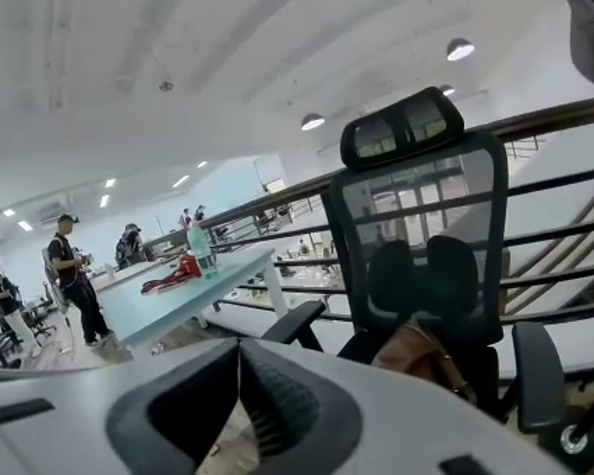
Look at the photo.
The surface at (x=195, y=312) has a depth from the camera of 0.70 m.
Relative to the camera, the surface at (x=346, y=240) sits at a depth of 0.73 m.
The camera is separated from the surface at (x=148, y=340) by 0.53 m.
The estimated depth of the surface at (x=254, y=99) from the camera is 4.03 m.
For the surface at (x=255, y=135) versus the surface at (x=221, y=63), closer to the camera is the surface at (x=221, y=63).
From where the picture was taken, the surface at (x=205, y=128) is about 3.37 m away.
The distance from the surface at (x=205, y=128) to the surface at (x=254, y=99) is 1.42 m.
